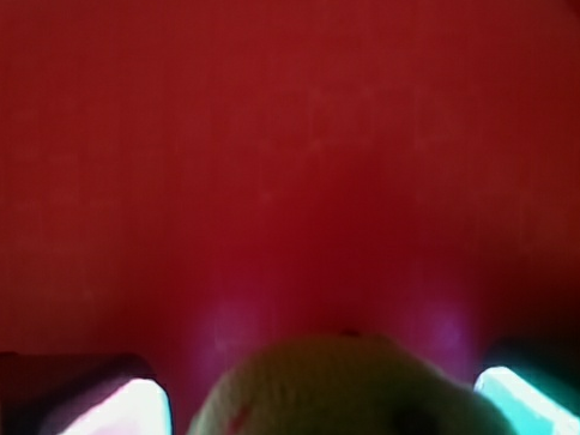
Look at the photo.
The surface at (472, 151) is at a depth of 7.8 centimeters.
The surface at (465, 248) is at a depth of 7.8 centimeters.
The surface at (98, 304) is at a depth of 8.5 centimeters.
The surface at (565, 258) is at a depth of 7.6 centimeters.
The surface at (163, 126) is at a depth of 8.3 centimeters.
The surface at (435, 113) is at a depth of 7.8 centimeters.
